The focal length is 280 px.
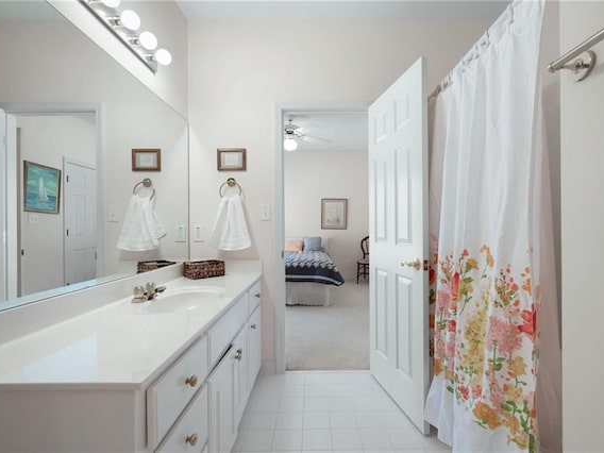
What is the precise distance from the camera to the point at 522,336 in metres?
1.05

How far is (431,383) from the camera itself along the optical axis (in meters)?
1.57

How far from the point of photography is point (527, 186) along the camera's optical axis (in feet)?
3.38

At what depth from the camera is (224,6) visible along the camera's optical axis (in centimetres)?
209

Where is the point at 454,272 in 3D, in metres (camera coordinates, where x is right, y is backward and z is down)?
(0.75, -1.35, 0.23)

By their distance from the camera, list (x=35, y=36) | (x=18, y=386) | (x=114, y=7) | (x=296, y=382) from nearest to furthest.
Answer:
(x=18, y=386) → (x=35, y=36) → (x=114, y=7) → (x=296, y=382)

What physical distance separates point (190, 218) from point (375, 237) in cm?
144

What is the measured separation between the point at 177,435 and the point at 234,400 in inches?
24.1

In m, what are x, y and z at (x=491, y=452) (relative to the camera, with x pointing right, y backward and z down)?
(0.78, -1.14, 0.93)

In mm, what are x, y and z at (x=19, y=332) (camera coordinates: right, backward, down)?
(-878, -909, 330)

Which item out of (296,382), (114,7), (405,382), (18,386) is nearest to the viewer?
(18,386)

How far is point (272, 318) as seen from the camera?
2.21 meters

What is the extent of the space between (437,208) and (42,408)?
176 centimetres

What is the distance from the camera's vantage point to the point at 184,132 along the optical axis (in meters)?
2.19

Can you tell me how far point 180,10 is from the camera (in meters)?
2.11

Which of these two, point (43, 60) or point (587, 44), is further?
point (43, 60)

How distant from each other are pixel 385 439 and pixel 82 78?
2274 millimetres

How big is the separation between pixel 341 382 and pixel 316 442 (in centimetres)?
64

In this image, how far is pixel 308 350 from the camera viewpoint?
267 cm

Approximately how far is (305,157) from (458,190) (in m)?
5.27

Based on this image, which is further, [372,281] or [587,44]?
[372,281]

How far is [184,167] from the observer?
2181mm

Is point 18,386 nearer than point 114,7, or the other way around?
point 18,386
